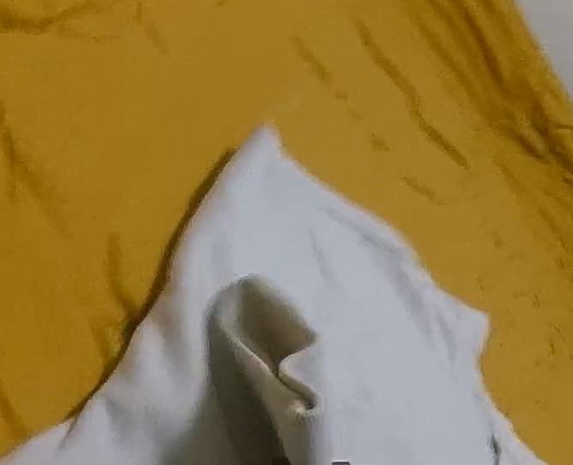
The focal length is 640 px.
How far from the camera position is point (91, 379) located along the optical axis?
0.164m

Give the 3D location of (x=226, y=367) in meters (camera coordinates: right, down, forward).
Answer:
(-0.018, 0.039, 0.184)

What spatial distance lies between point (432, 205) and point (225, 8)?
280 millimetres

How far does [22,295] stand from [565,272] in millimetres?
1299

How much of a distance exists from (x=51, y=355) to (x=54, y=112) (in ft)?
0.289

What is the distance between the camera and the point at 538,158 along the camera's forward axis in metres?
1.361

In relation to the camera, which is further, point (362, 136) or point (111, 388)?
point (362, 136)

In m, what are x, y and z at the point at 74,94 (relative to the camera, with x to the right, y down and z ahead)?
(-0.075, -0.051, 0.217)

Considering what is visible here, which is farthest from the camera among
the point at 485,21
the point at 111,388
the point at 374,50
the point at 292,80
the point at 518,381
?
the point at 485,21

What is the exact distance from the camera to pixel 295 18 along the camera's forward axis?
51.6cm

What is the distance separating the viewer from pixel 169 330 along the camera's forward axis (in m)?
0.189

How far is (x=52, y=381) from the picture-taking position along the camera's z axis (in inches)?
5.99

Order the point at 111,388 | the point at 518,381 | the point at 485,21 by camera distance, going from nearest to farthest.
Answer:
the point at 111,388 → the point at 518,381 → the point at 485,21

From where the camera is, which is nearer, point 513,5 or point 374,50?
point 374,50

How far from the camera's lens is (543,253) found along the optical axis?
3.807 ft

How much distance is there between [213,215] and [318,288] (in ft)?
0.209

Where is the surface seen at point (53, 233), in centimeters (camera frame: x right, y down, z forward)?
(-6.8, -0.1, 17.9)

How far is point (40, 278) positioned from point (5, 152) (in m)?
0.041

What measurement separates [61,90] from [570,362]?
33.18 inches

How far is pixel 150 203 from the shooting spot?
22.6cm

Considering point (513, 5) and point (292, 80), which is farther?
point (513, 5)

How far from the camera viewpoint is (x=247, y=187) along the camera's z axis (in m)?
0.275

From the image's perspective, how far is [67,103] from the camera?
0.213 meters
